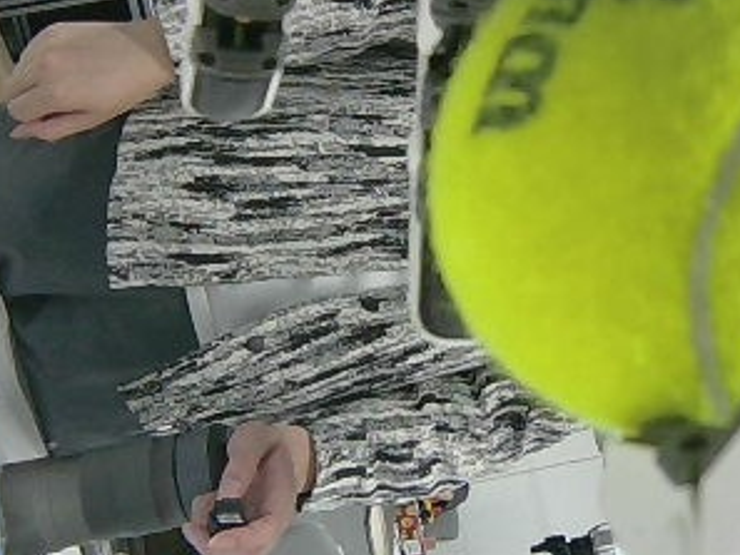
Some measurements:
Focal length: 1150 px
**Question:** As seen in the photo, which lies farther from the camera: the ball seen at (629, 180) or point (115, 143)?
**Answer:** point (115, 143)

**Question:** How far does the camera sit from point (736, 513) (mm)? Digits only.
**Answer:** 85

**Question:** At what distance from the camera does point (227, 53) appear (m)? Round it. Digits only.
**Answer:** 0.22

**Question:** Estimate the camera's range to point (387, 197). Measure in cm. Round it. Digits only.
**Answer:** 108

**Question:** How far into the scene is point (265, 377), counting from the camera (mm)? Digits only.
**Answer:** 1053

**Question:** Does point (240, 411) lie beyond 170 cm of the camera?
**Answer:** No

